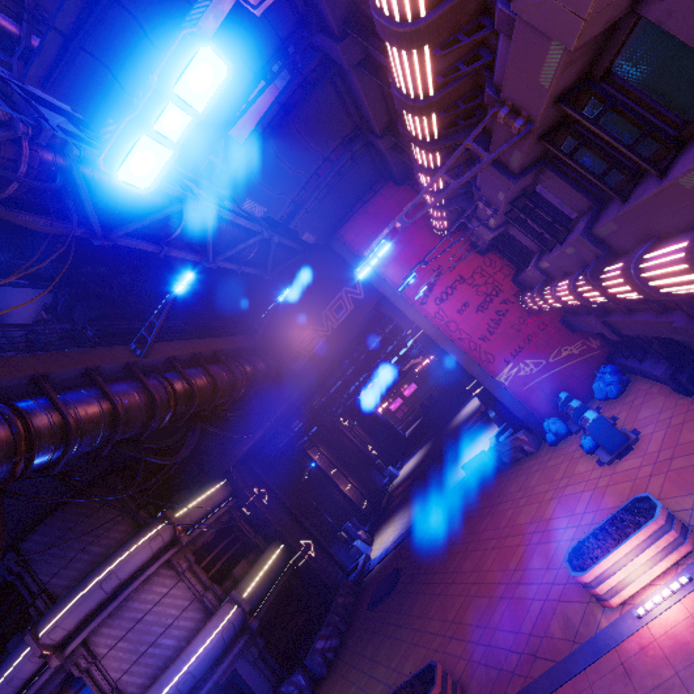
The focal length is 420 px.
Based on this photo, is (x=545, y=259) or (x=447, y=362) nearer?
(x=545, y=259)

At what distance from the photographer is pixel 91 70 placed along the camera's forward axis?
617cm

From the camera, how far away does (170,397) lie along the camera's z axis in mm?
13711

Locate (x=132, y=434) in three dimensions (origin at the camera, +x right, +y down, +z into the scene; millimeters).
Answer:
(-6552, 2635, 12706)

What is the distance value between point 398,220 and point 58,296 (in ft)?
84.3

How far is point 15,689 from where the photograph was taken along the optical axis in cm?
1663

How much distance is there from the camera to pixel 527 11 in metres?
3.89

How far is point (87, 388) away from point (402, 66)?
11.1 meters

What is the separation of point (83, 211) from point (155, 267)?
15.8 m

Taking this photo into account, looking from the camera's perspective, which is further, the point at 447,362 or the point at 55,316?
the point at 55,316

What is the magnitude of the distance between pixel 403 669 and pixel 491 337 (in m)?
11.9

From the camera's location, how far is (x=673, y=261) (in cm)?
516

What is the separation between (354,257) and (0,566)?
19728 mm

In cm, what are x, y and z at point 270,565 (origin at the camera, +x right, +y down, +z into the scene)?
(-387, 1087, 2140)

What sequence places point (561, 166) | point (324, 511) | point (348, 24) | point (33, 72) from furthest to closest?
point (324, 511) → point (348, 24) → point (561, 166) → point (33, 72)

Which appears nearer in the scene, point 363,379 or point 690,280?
point 690,280

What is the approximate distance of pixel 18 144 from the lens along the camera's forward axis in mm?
7724

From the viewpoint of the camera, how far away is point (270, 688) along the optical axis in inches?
697

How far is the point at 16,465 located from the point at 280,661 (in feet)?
52.7

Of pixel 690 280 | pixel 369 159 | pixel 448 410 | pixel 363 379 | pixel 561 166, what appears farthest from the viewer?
pixel 448 410

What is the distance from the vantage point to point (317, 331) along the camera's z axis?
21.6 m

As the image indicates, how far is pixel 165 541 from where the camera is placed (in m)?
18.4

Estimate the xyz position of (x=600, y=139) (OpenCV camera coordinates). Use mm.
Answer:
(3706, -3054, 6143)
